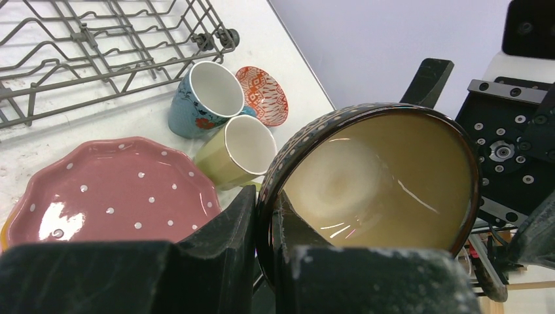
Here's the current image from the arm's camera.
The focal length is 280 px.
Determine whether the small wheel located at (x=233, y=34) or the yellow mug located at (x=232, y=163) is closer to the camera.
It's the yellow mug.
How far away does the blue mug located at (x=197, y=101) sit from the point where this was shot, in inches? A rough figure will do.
Maybe 13 inches.
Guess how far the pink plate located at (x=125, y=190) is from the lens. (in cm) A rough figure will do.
30 centimetres.
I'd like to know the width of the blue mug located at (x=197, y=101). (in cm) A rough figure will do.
I'd say 10 centimetres.
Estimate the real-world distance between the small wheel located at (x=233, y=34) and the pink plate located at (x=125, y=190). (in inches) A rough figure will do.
About 11 inches apart.
